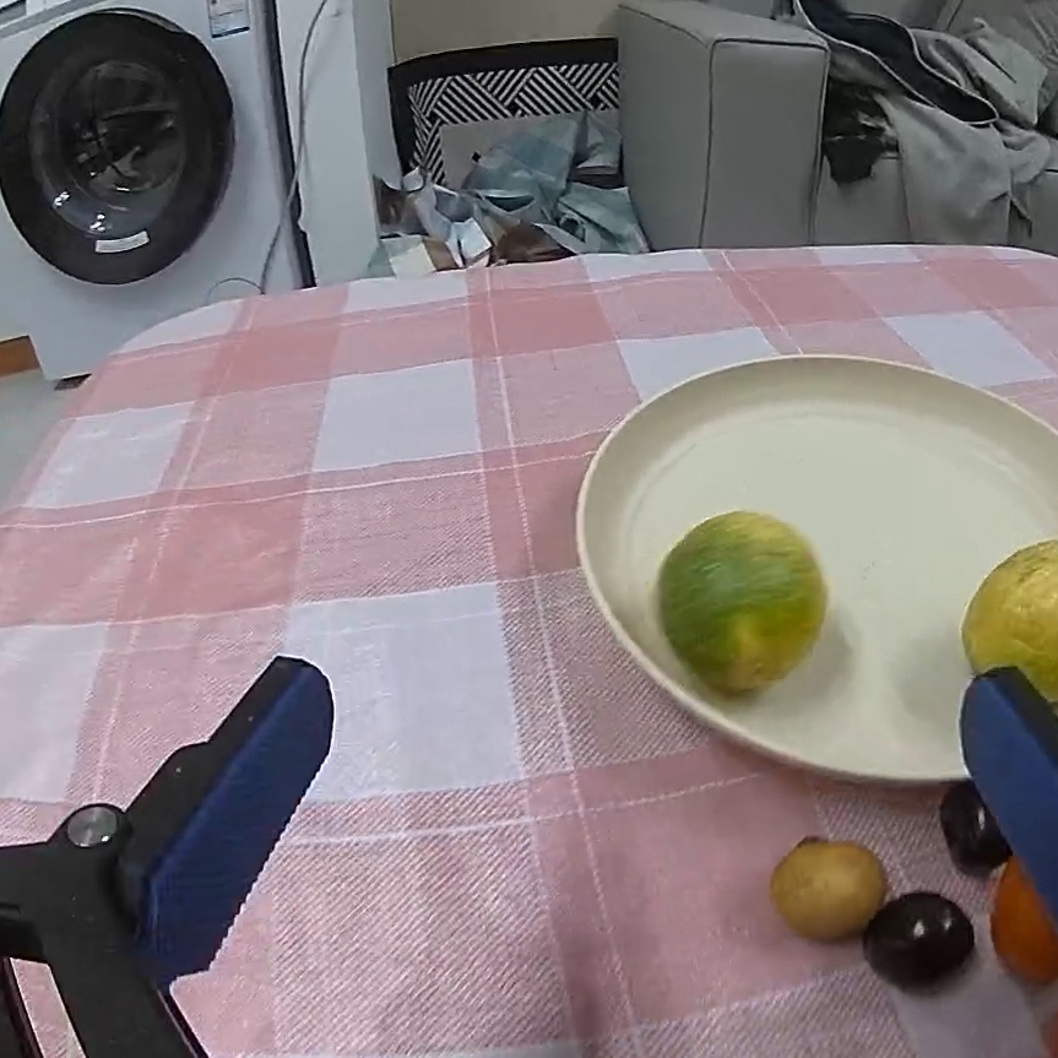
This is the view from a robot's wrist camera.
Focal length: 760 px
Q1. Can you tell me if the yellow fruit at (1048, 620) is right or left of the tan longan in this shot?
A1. right

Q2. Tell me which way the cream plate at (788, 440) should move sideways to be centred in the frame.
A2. left

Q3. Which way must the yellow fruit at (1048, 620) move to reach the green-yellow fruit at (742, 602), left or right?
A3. left

